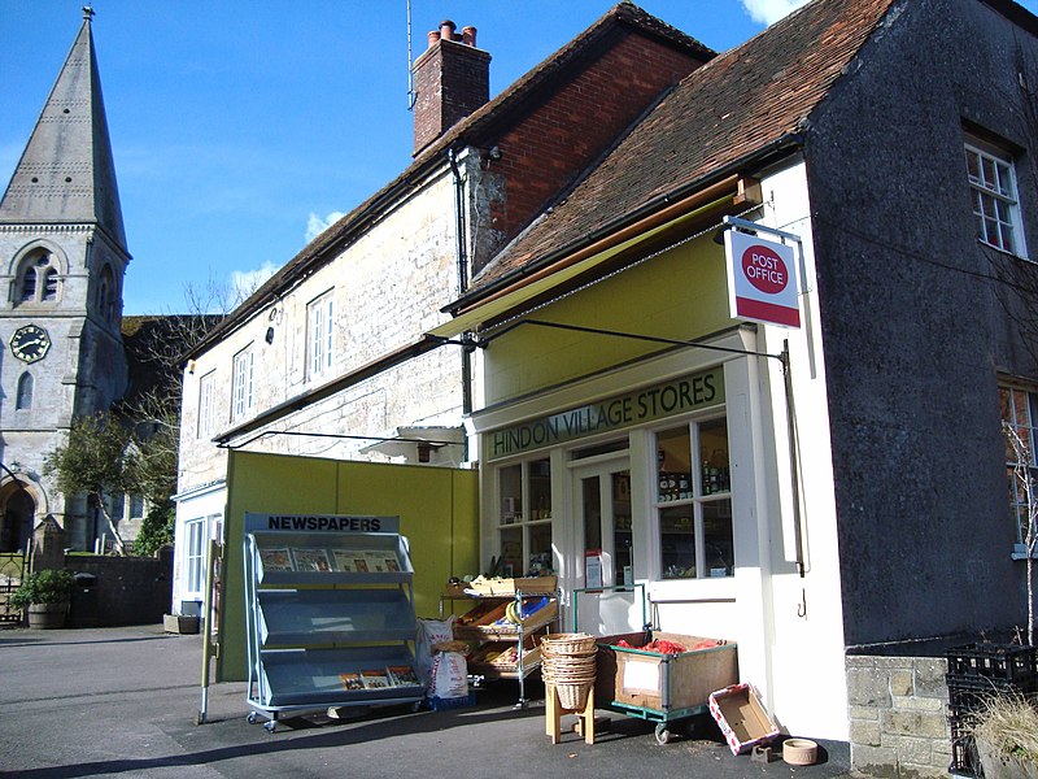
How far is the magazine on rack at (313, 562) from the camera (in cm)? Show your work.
Edges: (293, 560), (329, 560)
True size ≈ 34.8 cm
Size in pixels = 329 - 293 = 36 px
Focal length ≈ 930 px
Distance = focal length * true size / size in pixels = 930 * 34.8 / 36 = 899.0 cm
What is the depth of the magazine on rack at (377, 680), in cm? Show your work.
Edges: (360, 679), (391, 679)
True size ≈ 28.8 cm
Size in pixels = 391 - 360 = 31 px
Distance = focal length * true size / size in pixels = 930 * 28.8 / 31 = 864.0 cm
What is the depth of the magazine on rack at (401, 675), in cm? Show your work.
Edges: (388, 676), (417, 675)
True size ≈ 27.6 cm
Size in pixels = sqrt((417 - 388)^2 + (676 - 675)^2) = 29 px
Distance = focal length * true size / size in pixels = 930 * 27.6 / 29 = 885.1 cm
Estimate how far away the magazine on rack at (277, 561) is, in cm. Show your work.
Edges: (260, 560), (291, 560)
True size ≈ 29.2 cm
Size in pixels = 291 - 260 = 31 px
Distance = focal length * true size / size in pixels = 930 * 29.2 / 31 = 876.0 cm
